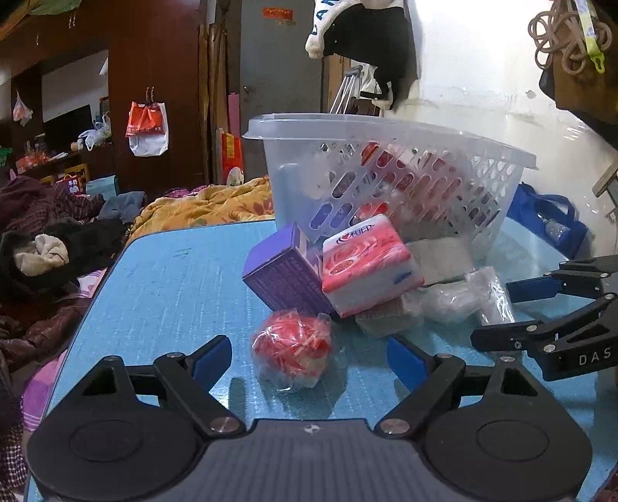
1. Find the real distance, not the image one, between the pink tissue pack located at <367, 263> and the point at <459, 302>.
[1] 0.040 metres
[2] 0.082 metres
2
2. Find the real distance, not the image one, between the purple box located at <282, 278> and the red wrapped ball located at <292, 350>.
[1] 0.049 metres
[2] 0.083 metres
1
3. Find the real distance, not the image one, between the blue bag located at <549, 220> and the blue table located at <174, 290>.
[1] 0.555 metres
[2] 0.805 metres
2
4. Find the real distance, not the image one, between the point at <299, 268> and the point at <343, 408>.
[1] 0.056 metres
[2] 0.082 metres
2
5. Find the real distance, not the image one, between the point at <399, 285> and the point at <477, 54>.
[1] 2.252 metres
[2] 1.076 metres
2
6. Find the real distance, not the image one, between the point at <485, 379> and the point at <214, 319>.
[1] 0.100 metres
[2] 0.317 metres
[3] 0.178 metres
3
